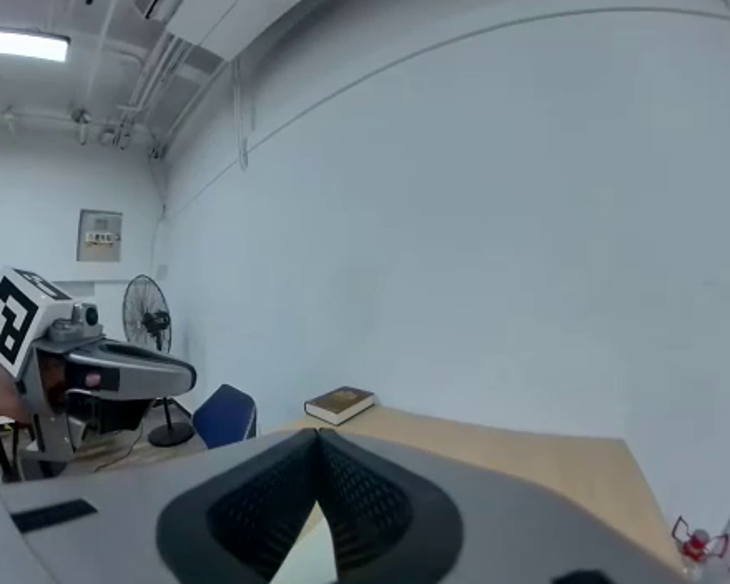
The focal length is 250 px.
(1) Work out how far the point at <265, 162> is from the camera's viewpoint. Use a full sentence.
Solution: The camera sees the point at <265, 162> at a depth of 50.5 inches.
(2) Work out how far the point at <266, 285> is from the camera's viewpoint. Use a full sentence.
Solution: The camera sees the point at <266, 285> at a depth of 49.3 inches.
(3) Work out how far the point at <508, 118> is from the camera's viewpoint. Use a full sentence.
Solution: The camera sees the point at <508, 118> at a depth of 26.9 inches.
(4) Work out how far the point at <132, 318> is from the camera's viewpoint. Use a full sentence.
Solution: The camera sees the point at <132, 318> at a depth of 62.3 inches.
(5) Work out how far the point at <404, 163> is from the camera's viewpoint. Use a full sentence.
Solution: The camera sees the point at <404, 163> at a depth of 34.3 inches.
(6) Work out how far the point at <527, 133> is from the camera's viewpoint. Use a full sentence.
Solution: The camera sees the point at <527, 133> at a depth of 25.9 inches.
